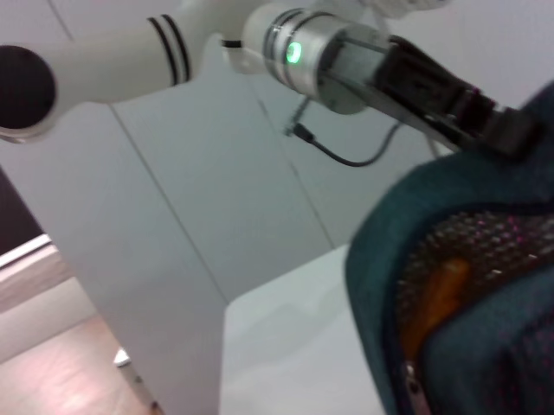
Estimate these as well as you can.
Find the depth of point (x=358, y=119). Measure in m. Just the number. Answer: 1.51
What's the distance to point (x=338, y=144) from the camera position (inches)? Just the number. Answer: 60
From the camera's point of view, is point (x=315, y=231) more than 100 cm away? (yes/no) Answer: Yes.
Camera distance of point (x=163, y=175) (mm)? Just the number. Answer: 1553
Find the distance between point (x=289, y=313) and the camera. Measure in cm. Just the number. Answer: 62
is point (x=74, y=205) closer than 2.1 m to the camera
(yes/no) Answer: Yes.
